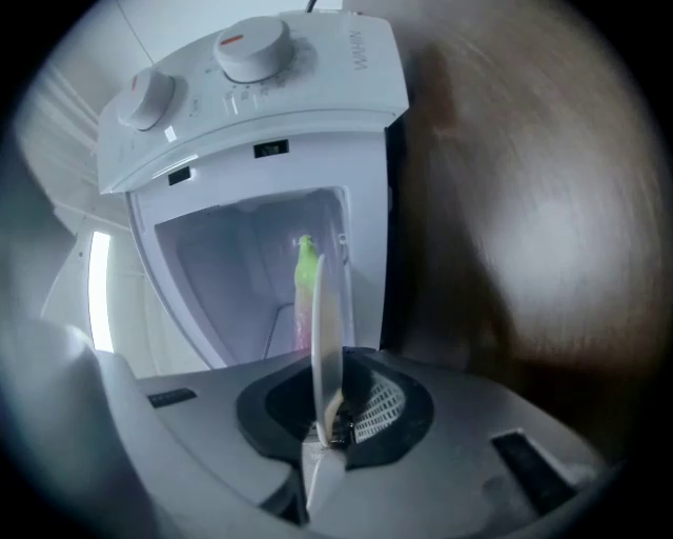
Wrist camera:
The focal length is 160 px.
direct distance the spot at pixel (210, 350)–the spot at pixel (289, 328) (cm)	23
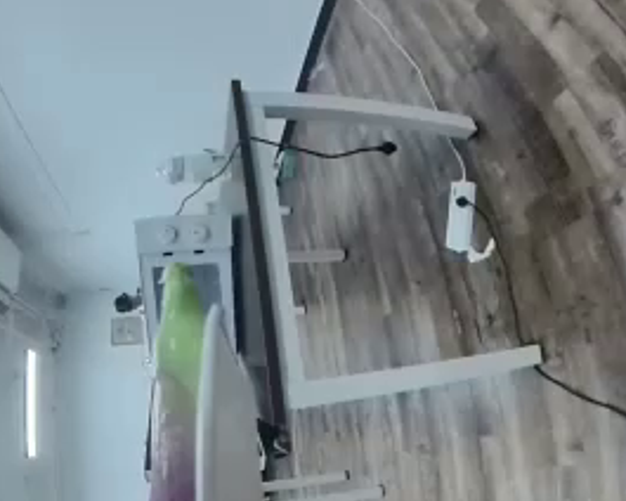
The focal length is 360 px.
direct distance the spot at pixel (525, 152)–the spot at pixel (74, 114) (cm)	271
